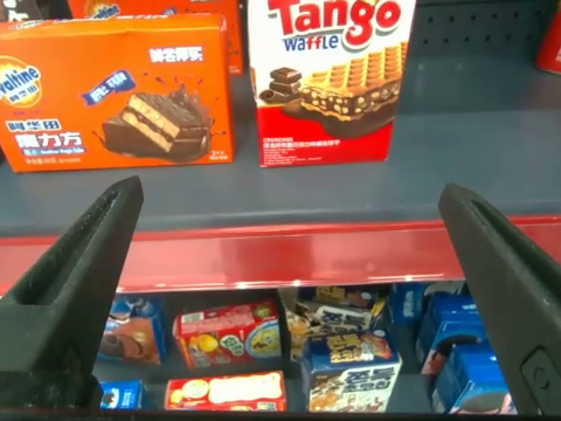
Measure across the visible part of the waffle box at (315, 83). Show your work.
True span ≈ 9.7 cm
Edge pixels: (253, 83), (401, 83)
Span in the image = 401 - 253 = 148 px
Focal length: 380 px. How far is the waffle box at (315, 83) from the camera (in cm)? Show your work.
Distance from the camera = focal length × true span / span in the image = 380 × 9.7 / 148 = 24.9 cm
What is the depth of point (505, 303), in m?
0.091
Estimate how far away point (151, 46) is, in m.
0.238
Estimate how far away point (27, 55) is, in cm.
24.2
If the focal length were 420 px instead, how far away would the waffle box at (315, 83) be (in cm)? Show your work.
Distance from the camera = focal length × true span / span in the image = 420 × 9.7 / 148 = 27.5 cm
